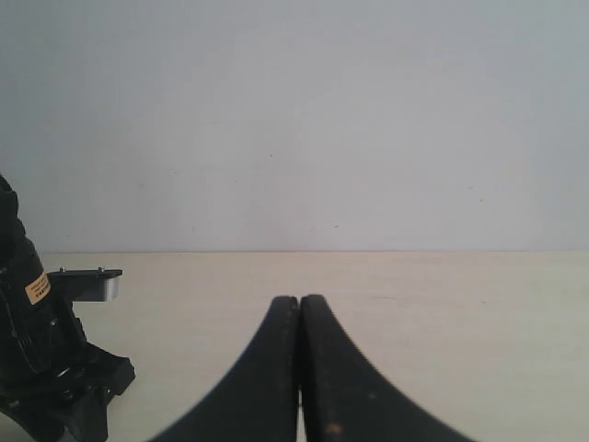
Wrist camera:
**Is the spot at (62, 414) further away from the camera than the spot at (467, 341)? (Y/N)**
N.

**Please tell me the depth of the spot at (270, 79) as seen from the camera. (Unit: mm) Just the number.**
638

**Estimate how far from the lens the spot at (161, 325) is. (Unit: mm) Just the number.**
533

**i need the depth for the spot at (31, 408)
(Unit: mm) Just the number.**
311

